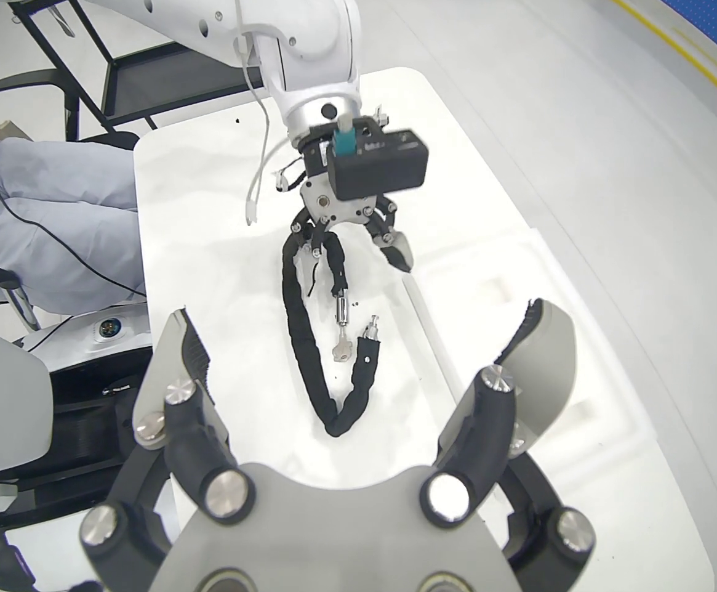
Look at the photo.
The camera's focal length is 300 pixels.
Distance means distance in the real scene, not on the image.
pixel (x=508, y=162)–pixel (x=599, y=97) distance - 0.78 metres
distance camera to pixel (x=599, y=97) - 1.45 metres
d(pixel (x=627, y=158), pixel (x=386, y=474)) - 1.77 metres
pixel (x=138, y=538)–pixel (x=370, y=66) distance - 1.87 metres
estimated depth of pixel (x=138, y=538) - 0.06 metres
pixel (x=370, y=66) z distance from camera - 1.46 metres
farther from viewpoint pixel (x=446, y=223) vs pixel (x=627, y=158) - Pixel (x=627, y=158)
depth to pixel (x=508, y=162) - 1.27 metres
